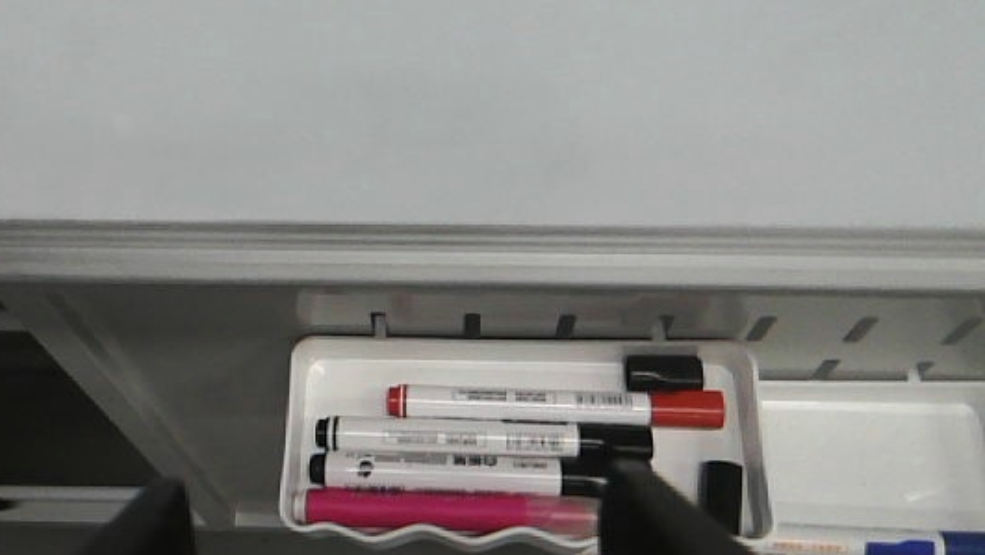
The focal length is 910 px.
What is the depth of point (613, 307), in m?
0.37
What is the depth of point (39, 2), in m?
0.24
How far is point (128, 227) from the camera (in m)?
0.27
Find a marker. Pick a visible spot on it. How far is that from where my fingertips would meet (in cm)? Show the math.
Where the fingertips would meet: pixel (404, 535), depth ≈ 11.7 cm
Marker: pixel (475, 401), depth ≈ 39.1 cm
Forward = object depth − fingertip depth = 39.1 − 11.7 = 27.4 cm
Right of the fingertips ≈ 3.2 cm
Down from the fingertips ≈ 1.7 cm
Distance = √(forward² + right² + down²) = √(27.4² + 3.2² + 1.7²) = 27.6 cm
